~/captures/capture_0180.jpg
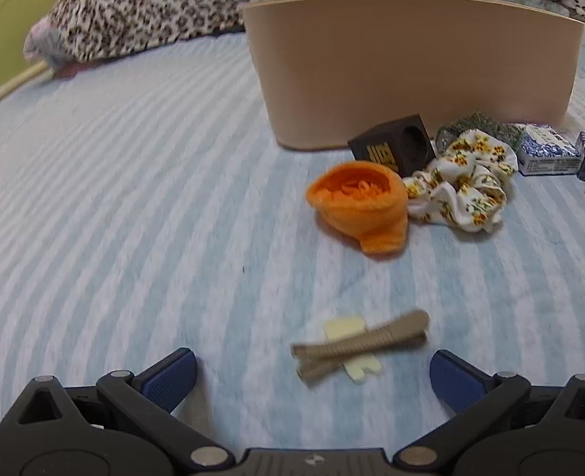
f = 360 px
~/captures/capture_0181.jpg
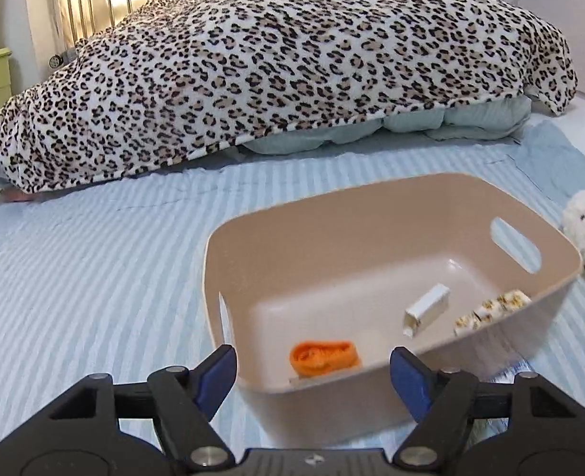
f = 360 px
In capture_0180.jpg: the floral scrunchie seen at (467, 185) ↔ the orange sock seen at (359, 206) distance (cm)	6.8
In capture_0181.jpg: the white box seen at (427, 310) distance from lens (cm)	31.6
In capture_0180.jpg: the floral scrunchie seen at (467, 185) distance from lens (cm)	17.5
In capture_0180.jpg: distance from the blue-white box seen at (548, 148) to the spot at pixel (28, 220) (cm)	42.4
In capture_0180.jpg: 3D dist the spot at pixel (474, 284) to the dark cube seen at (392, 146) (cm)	8.9
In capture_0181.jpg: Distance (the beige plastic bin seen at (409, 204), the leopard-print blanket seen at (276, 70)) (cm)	38.4
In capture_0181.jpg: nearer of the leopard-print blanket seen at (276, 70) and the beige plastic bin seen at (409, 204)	beige plastic bin
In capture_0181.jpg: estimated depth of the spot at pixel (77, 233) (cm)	55.1
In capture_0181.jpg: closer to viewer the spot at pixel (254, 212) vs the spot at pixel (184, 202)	spot at pixel (254, 212)
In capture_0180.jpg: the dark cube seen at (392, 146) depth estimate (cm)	19.2
